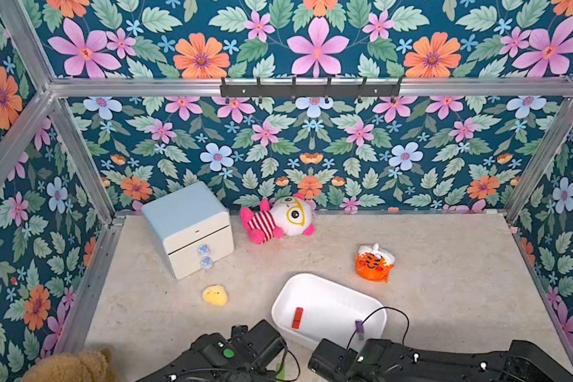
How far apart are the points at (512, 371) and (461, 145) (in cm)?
75.2
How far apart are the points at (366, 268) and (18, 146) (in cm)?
80.1
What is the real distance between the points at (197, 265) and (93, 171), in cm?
39.5
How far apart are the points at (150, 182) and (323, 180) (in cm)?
48.5
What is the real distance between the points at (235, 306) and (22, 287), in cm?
46.3
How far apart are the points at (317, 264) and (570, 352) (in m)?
0.64
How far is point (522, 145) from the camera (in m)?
1.10
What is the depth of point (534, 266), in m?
1.16
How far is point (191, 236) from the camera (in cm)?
98.9
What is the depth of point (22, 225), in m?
0.91
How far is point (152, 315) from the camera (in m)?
1.03
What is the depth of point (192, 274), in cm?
108.9
